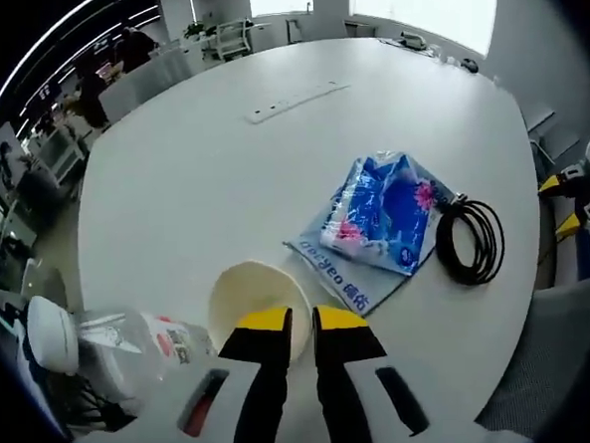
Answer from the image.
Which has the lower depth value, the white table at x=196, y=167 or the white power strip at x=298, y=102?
white table
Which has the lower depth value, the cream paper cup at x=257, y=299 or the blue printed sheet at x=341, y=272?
cream paper cup
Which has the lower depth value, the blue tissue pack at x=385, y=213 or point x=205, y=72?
blue tissue pack at x=385, y=213
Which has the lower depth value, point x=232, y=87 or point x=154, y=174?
point x=154, y=174
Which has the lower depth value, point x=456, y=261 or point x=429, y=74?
point x=456, y=261
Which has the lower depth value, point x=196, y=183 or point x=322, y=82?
point x=196, y=183
